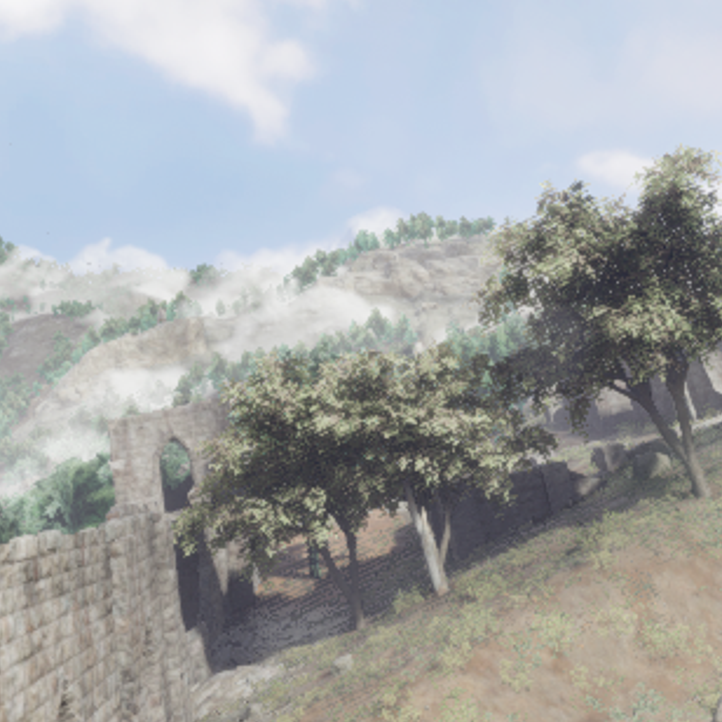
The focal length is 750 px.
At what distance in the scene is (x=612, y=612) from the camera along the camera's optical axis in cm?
2147

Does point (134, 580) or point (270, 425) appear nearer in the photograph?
point (134, 580)

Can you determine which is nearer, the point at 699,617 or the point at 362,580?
the point at 699,617

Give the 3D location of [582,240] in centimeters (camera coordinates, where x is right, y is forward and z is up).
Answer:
(753, 2425, 410)

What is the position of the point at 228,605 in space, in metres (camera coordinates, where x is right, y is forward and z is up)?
(-5.99, 39.83, -11.31)

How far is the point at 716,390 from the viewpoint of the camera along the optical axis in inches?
1840

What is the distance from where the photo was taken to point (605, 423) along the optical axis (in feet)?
205

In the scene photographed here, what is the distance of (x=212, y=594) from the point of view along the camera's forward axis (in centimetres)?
3697

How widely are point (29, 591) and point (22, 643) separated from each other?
40.1 inches

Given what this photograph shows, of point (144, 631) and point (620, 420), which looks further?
point (620, 420)

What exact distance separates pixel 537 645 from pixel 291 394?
445 inches

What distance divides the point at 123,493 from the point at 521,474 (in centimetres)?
2034

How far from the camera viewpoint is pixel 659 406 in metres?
53.9

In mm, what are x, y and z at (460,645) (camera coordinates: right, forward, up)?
(2765, 20895, -7174)

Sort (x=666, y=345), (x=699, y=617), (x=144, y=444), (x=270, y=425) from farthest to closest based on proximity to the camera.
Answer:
(x=144, y=444)
(x=270, y=425)
(x=666, y=345)
(x=699, y=617)

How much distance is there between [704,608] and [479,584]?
6.78 meters

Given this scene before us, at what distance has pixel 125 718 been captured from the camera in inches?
804

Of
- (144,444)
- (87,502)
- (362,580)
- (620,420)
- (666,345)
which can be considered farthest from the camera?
(620,420)

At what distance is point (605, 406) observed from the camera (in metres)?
63.1

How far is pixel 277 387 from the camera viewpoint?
98.5 ft

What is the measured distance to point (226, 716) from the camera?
25416 millimetres

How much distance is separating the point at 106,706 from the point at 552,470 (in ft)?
73.5

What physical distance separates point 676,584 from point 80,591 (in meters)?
15.4
